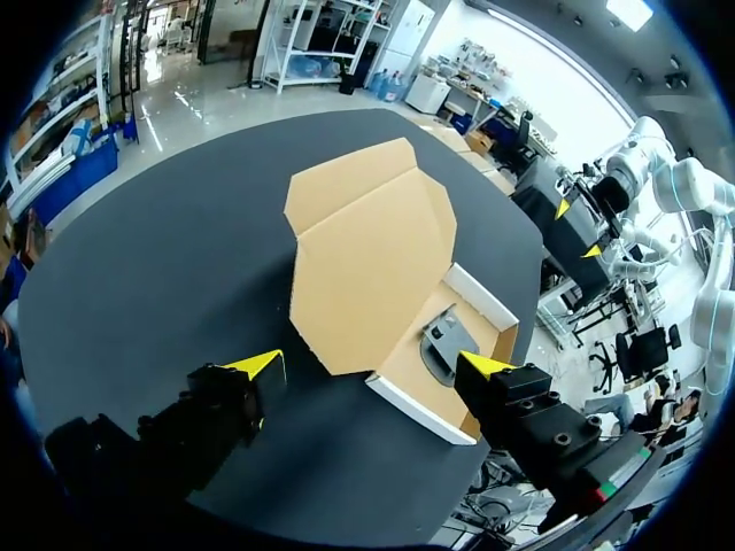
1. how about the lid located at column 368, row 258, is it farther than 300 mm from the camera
No
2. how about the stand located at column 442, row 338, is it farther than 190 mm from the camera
Yes
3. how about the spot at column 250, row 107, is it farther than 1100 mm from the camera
Yes
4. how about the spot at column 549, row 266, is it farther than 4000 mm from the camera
No
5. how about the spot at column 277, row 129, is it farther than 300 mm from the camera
Yes
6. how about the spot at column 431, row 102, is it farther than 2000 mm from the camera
Yes
